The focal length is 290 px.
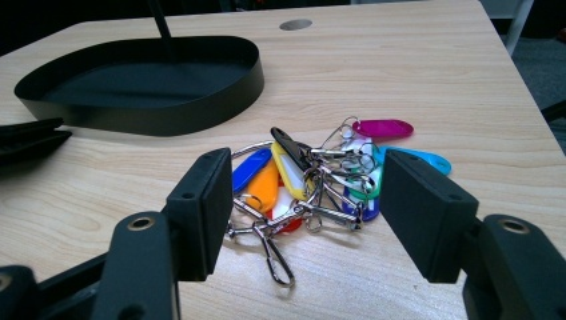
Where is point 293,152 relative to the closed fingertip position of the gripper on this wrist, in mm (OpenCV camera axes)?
(-2, -11, 77)

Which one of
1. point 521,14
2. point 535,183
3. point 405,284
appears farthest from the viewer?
point 521,14

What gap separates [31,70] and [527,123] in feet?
2.06

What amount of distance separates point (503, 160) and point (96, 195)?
28.1 centimetres

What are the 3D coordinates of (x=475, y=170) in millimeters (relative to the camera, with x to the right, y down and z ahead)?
(121, 6, 181)

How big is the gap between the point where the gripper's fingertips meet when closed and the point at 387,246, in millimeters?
72

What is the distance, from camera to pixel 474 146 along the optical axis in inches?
7.75

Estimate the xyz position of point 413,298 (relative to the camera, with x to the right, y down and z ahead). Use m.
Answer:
(0.059, 0.063, 0.131)

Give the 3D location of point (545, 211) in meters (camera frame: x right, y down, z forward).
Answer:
(0.140, 0.028, 0.154)

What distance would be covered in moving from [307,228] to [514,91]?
0.21 meters

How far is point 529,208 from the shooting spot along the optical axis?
15.6 centimetres

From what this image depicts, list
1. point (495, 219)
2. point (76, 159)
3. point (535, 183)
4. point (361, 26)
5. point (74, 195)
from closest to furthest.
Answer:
point (495, 219)
point (535, 183)
point (74, 195)
point (76, 159)
point (361, 26)

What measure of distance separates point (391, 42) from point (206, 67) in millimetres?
224

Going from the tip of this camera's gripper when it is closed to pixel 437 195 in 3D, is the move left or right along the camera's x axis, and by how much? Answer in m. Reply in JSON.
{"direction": "right", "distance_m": 0.030}

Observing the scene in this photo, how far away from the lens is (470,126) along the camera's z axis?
212 mm

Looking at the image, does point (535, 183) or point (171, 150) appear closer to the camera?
point (535, 183)

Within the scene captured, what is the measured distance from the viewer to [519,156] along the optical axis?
0.18 m

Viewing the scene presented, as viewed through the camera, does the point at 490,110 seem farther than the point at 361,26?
No

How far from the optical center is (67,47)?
20.18 inches

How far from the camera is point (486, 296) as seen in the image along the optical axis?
64mm

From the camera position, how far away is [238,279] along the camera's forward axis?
14.9cm

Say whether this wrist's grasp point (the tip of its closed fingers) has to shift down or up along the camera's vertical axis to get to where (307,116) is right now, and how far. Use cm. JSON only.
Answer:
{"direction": "up", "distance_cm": 4.4}

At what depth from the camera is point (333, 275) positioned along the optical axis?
144mm

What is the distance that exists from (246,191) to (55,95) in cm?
33.2

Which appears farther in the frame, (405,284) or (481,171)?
(481,171)

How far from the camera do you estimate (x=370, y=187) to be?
0.533 ft

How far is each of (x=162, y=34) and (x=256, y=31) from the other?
145 millimetres
